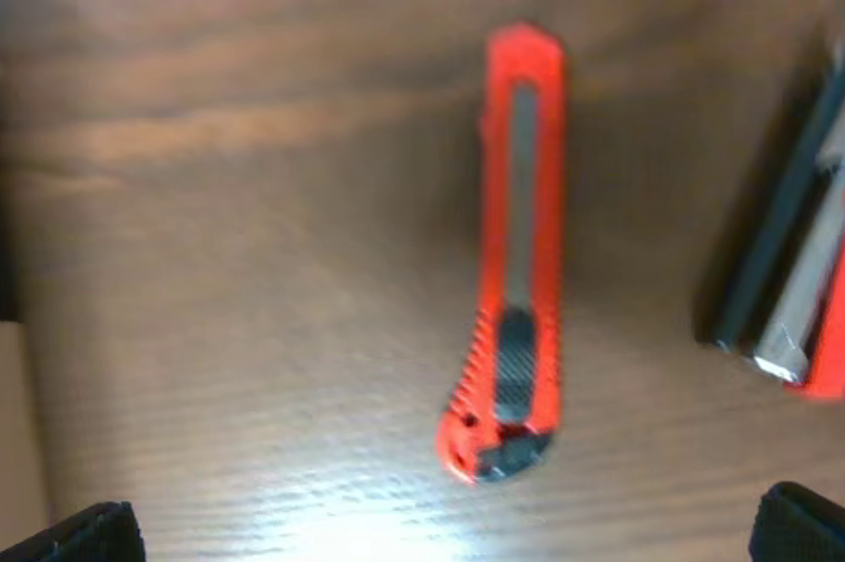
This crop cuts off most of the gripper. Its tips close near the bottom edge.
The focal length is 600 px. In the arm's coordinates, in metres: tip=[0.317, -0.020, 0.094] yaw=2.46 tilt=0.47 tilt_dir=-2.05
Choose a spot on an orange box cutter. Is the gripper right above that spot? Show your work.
Orange box cutter: at (500, 419)
Spot straight below the gripper: (456, 444)
Gap right in the picture ~ 0.014 m
Gap up in the picture ~ 0.009 m
Picture right, in the arm's axes = (cos(yaw), sin(yaw)) = (cos(2.46), sin(2.46)) = (-0.777, 0.630)
Picture up, in the arm's axes = (-sin(yaw), cos(yaw)) = (-0.630, -0.777)
Move = gap right * picture right + gap up * picture up = 0.014 * (-0.777, 0.630) + 0.009 * (-0.630, -0.777) = (-0.017, 0.002) m
New position = tip + move = (0.317, -0.020) + (-0.017, 0.002) = (0.300, -0.018) m
Distance to move = sqrt((-0.017)**2 + 0.002**2) = 0.017 m
Lined up (within 0.02 m)? 0.017 < 0.02, so yes
